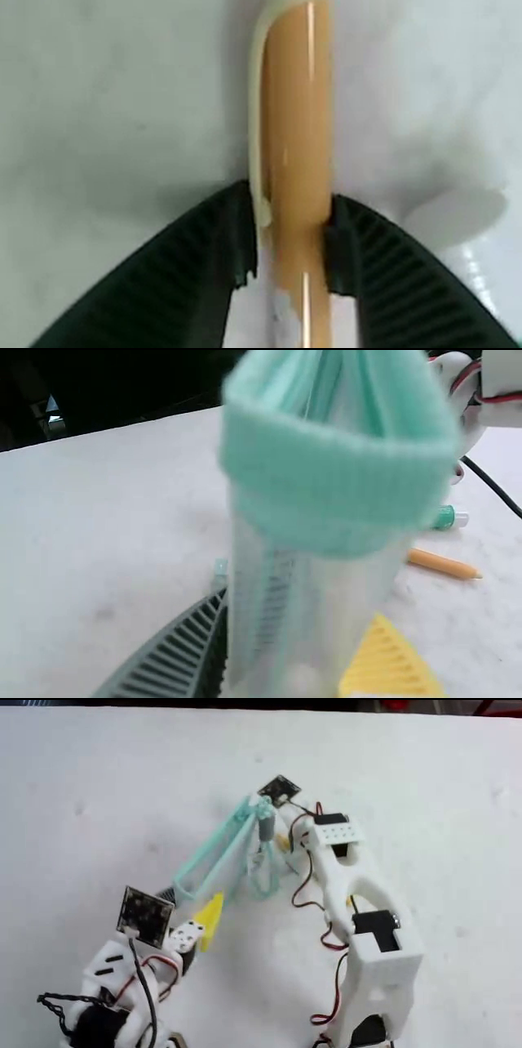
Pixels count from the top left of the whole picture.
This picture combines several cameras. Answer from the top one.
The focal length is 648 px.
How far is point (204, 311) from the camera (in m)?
0.100
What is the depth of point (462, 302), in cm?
9.7
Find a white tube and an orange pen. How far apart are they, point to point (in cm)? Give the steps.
White tube: pixel (491, 278), depth ~ 12.1 cm
Orange pen: pixel (303, 95), depth ~ 12.0 cm
Offset in the image plane ~ 4.9 cm
Depth offset = 12.1 - 12.0 = 0.1 cm
Total distance = sqrt(offset in the image plane**2 + depth offset**2) = sqrt(4.9**2 + 0.1**2) = 4.9 cm
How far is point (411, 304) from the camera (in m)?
0.097
